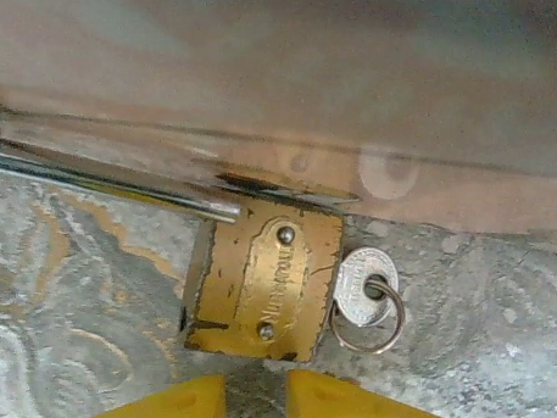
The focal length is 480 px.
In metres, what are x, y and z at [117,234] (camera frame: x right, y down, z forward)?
(-0.036, 0.006, 0.104)

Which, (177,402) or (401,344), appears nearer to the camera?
(177,402)

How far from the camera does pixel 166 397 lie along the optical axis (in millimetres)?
79

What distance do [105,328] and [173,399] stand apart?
3.1 centimetres

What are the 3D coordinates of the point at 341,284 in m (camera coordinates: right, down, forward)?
(0.013, 0.016, 0.100)

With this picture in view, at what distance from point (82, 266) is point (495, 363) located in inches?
3.52

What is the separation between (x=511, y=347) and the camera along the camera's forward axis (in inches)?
3.87

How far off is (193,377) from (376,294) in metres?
0.04

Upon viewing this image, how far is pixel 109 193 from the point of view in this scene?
10.2 centimetres

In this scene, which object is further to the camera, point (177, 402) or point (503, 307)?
point (503, 307)

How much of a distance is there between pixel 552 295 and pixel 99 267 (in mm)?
95

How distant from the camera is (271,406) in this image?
0.323 feet

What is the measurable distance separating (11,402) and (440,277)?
97 mm

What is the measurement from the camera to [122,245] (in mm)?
103

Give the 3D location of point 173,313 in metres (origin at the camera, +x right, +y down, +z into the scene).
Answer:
(-0.023, 0.023, 0.101)

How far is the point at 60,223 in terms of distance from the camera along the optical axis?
10.4cm

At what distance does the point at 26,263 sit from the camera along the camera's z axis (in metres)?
0.10

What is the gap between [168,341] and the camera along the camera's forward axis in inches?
3.96

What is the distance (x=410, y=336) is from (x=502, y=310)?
0.02 meters

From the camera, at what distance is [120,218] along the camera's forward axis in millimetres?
104

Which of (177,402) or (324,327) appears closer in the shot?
(177,402)
